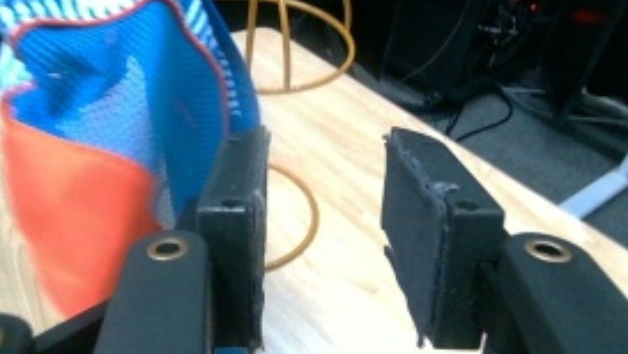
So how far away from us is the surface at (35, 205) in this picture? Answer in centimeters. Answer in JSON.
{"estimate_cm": 11.2}
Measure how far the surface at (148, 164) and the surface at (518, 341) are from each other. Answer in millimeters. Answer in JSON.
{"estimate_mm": 89}
